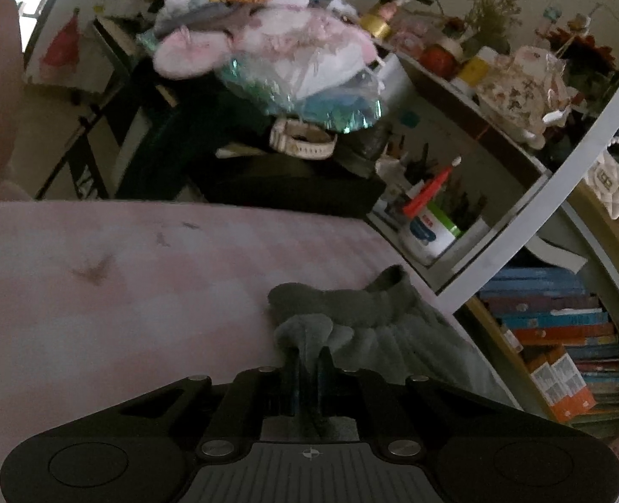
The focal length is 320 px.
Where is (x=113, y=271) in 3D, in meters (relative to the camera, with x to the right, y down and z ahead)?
(-0.098, 0.008, 0.137)

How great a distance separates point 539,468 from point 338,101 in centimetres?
40.6

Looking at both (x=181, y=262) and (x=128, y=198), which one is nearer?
(x=181, y=262)

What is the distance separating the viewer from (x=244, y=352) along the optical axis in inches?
6.19

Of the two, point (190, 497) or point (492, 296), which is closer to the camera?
point (190, 497)

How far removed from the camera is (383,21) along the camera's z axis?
56.3cm

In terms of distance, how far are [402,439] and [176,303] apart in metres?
0.130

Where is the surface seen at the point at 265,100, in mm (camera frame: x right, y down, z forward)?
(-47, -163, 313)

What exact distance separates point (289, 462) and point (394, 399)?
1.44 inches

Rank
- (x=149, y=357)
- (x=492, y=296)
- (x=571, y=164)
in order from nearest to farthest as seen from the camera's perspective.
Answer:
(x=149, y=357), (x=571, y=164), (x=492, y=296)

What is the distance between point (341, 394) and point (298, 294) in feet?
0.362

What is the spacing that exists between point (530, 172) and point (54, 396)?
692mm

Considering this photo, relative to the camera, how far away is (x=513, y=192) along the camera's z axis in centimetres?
63.9

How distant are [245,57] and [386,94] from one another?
0.450 m

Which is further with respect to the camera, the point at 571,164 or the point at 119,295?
the point at 571,164

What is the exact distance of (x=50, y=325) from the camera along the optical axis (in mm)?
94

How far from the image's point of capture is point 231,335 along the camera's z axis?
16.1cm

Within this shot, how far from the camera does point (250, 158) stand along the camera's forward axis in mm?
339

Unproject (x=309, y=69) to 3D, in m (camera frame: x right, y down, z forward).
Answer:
(0.000, -0.213, 0.328)

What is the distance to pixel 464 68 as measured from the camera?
48.8cm

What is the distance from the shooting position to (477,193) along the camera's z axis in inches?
26.75

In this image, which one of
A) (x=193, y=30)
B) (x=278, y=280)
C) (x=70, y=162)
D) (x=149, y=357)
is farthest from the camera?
(x=70, y=162)

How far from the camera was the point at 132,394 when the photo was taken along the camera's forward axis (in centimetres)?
10.1
